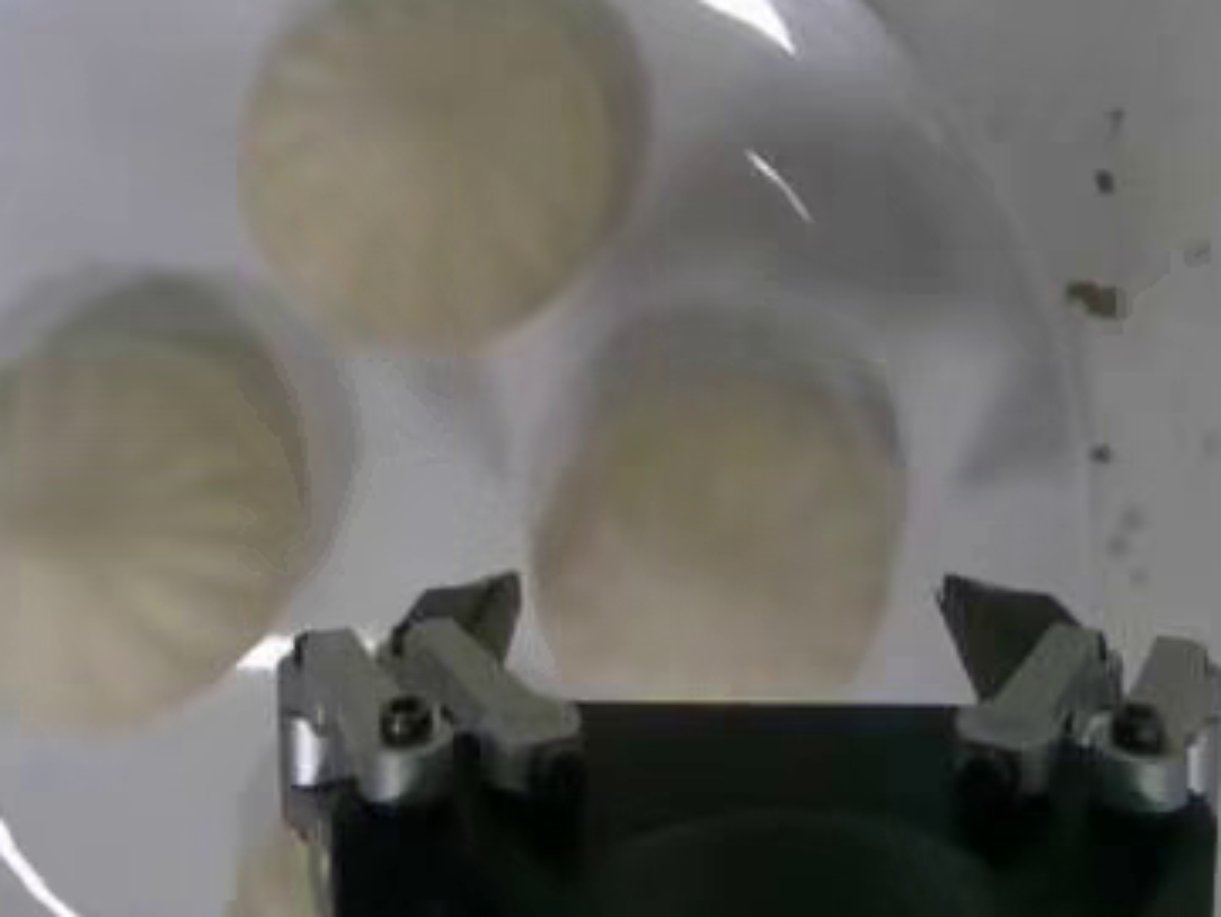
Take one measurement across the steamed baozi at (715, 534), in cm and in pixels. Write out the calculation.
True size ≈ 8.5 cm
Edges: (536, 534), (897, 534)
Apparent size = 897 - 536 = 361 px
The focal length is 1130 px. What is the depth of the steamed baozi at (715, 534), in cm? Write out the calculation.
Depth = focal length × true size / apparent size = 1130 × 8.5 / 361 = 26.6 cm
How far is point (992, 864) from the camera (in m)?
0.133
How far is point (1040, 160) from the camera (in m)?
0.276
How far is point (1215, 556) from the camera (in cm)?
27.8
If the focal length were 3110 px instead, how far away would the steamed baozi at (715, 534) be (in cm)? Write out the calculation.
Depth = focal length × true size / apparent size = 3110 × 8.5 / 361 = 73.2 cm
